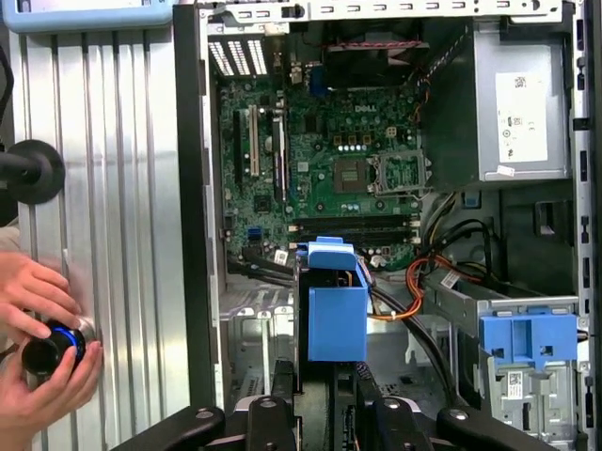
Operator: I want to know how far the blue bracket seen at (526, 339) is from the camera. Report lengths in millimeters. Return JSON.
Robot: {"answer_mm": 321}
Operator: Is the camera more than 200 mm away from the blue carrier seen at (337, 301)? Return JSON.
Robot: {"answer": false}
Operator: How much farther into the scene does the point at (393, 251) lie than the grey power-supply box seen at (512, 103) (millimeters)? Return JSON.
Robot: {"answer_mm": 143}
Operator: distance from camera to the motherboard seen at (349, 170) (millimeters)? Return JSON.
Robot: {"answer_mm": 463}
Operator: What distance is the point at (393, 228) from the camera at (millimeters)? Return JSON.
Robot: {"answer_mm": 464}
